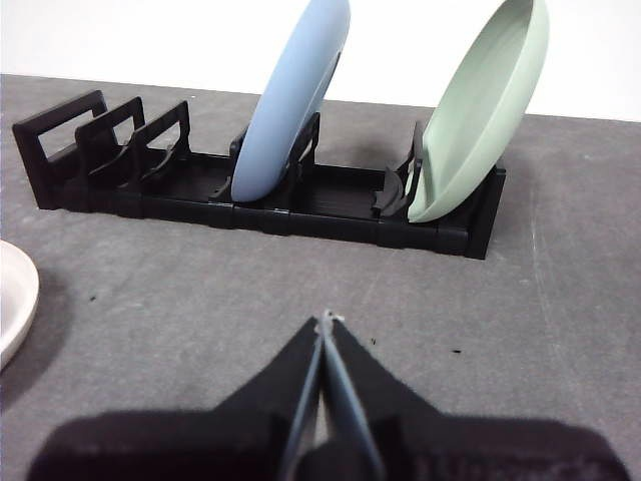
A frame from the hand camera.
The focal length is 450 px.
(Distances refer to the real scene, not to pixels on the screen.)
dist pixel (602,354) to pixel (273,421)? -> Between pixel (602,354) and pixel (273,421), the distance is 297 millimeters.
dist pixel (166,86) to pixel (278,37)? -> Between pixel (166,86) and pixel (278,37), the distance is 213 millimeters.
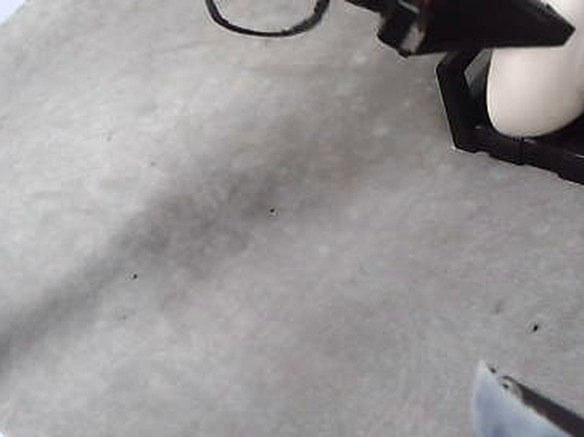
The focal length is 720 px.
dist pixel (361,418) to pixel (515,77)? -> Between pixel (361,418) and pixel (515,77), the distance is 213 millimeters.
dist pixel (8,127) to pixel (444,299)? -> Between pixel (8,127) and pixel (444,299), the distance is 523 millimeters.
